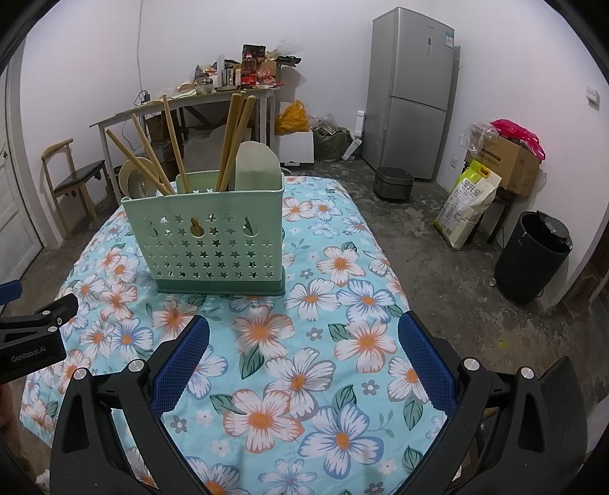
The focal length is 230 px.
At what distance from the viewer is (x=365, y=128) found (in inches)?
83.40

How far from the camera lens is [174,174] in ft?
4.778

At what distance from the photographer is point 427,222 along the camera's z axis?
4.680 feet

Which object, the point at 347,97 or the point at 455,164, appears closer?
the point at 455,164

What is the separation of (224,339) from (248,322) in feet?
0.116

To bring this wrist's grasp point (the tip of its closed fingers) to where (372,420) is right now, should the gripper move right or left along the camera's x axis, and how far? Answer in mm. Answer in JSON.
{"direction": "right", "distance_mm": 67}

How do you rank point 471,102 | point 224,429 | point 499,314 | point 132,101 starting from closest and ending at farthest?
point 224,429
point 499,314
point 471,102
point 132,101

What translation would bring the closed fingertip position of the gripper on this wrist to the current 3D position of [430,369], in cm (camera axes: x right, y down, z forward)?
(4.7, 0.8, -5.9)

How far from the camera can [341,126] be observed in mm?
2181

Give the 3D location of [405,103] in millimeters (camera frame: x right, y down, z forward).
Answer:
(868, -1239, 1535)

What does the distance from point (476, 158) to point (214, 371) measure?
5.391ft

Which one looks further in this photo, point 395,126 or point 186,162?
point 395,126

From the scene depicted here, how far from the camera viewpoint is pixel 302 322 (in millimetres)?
263

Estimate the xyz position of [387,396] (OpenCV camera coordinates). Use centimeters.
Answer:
(8.7, 14.6, 19.4)

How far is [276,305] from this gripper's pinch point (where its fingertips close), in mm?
157

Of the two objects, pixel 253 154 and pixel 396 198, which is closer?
pixel 253 154

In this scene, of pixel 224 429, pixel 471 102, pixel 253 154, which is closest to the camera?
pixel 224 429

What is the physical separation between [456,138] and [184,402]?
2.443 metres

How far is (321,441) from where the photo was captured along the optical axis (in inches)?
6.30

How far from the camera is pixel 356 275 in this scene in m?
0.316

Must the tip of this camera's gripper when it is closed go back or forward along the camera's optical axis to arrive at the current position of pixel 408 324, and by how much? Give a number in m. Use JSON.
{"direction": "back", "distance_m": 0.033}

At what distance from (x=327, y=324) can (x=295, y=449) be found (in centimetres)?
14.7

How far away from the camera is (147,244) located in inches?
9.46

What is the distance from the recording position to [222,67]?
1.211 metres

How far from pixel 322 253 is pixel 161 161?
4.865 ft

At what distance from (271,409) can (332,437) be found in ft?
0.208

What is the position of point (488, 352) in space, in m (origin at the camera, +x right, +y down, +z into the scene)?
(0.792, 0.429, 0.688)
